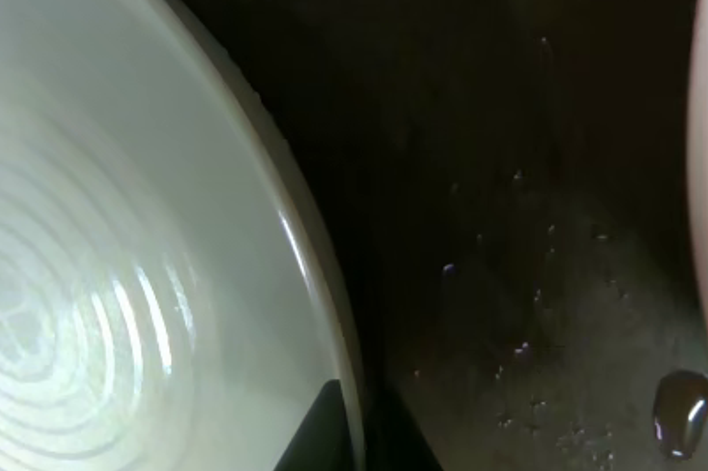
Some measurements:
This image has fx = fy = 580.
> fingers -> the tray @ (541,203): lateral, vertical, depth?
A: left by 27 mm, up by 36 mm, forward by 4 mm
B: left by 27 mm, down by 36 mm, forward by 4 mm
C: right by 27 mm, down by 36 mm, forward by 4 mm
D: right by 27 mm, up by 36 mm, forward by 4 mm
D
